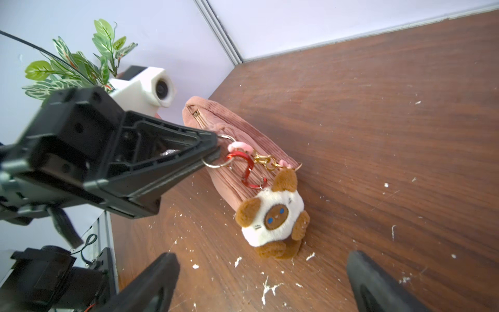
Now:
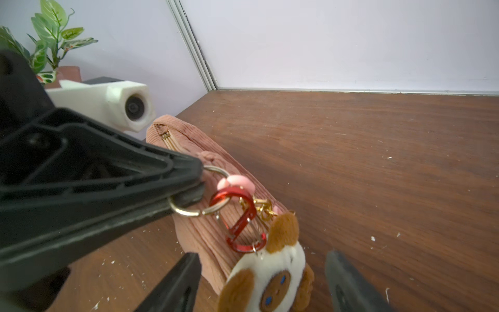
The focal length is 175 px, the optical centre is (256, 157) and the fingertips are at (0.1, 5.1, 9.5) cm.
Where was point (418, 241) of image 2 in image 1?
[434, 184]
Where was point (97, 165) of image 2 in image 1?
[156, 141]
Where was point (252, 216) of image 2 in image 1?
[251, 167]
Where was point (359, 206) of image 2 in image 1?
[376, 157]
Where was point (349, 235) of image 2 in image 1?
[363, 184]
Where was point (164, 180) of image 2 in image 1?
[197, 150]
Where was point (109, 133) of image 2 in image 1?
[158, 123]
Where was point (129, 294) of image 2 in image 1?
[194, 234]
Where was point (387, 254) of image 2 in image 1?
[398, 197]
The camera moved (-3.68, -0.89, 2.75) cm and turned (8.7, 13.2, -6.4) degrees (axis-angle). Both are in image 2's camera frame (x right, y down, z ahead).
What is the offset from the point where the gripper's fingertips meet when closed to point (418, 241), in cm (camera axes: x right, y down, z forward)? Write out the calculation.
In image 1: (434, 184)
Lens distortion: small
With the camera's turn undone = (434, 184) rotated by (-8.7, -13.2, 6.4) degrees = (367, 220)
Shift in x = 367 - 418 = -51 px
Pixels from centre = 367 - 256 = 111 px
Depth = (focal length × move right - pixels from centre × move ahead) / shift = (175 × (-3.68) - 111 × 2.75) / (-51) = (-644 - 305.25) / (-51) = -949.25 / (-51) = 18.6 cm
Right of the camera ≈ 17.2 cm
Down from the camera ≈ 8.4 cm
Offset = (right, down, depth) - fingertips = (17.2, 8.4, 18.6) - (0.1, 5.1, 9.5) = (17.1, 3.3, 9.1) cm
If I closed now, would that point be between the fingertips? no
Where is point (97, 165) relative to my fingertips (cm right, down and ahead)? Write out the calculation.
In image 1: (156, 141)
Lens distortion: small
With the camera's turn undone = (156, 141) rotated by (-8.7, -13.2, 6.4) degrees = (96, 152)
Shift in y = 152 - 165 = -13 px
Pixels from centre = 152 - 157 = -5 px
Depth = (focal length × move down - pixels from centre × move ahead) / shift = (175 × (-0.89) - (-5) × 2.75) / (-13) = (-155.75 - (-13.75)) / (-13) = -142 / (-13) = 10.9 cm
Right of the camera = (x - centre x) × depth / focal length = (97 - 256) × 10.9 / 175 = -9.9 cm
Down from the camera = (y - centre y) × depth / focal length = (165 - 157) × 10.9 / 175 = 0.5 cm
Offset = (right, down, depth) - fingertips = (-9.9, 0.5, 10.9) - (0.1, 5.1, 9.5) = (-10.0, -4.6, 1.4) cm
If I closed now, would that point be between the fingertips? no
